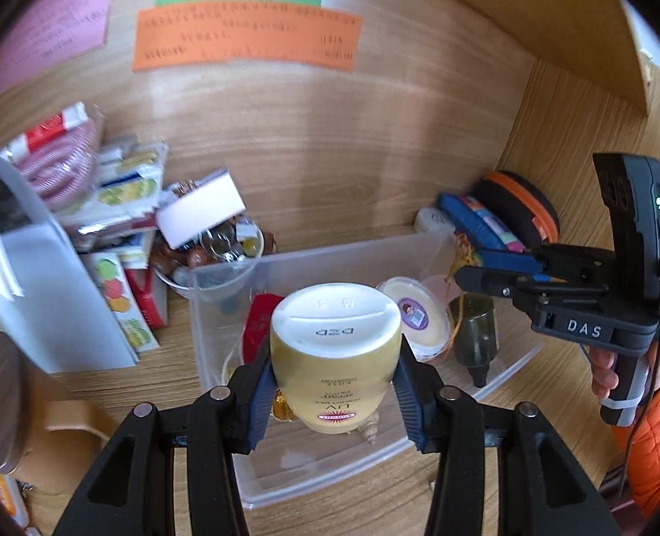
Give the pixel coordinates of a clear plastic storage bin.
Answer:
[430, 250]

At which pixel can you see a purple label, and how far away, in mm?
[414, 316], 190 mm

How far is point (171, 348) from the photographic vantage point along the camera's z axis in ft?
0.680

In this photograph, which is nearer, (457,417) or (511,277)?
(457,417)

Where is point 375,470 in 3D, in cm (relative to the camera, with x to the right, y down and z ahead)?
(3.3, 15.3, 16.2)

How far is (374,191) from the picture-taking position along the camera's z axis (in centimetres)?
34.7

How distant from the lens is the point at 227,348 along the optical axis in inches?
8.66

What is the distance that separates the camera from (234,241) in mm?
235

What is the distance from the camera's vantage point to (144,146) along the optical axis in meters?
0.180

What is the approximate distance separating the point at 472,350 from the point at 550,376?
179mm

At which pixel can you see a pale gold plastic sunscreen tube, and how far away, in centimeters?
(335, 354), 8.6 centimeters

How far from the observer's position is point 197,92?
0.599 ft

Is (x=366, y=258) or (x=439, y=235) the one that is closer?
(x=366, y=258)

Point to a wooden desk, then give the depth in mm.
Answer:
(128, 385), 170 mm

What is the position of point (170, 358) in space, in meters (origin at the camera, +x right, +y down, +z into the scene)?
(-0.141, 0.078, 0.200)

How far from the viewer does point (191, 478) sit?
1.62 inches

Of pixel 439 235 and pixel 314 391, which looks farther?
pixel 439 235

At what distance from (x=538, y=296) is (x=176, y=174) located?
0.305 metres

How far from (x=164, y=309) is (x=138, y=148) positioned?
14.4 centimetres

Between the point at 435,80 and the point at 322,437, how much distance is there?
389mm

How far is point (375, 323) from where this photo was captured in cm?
10.1
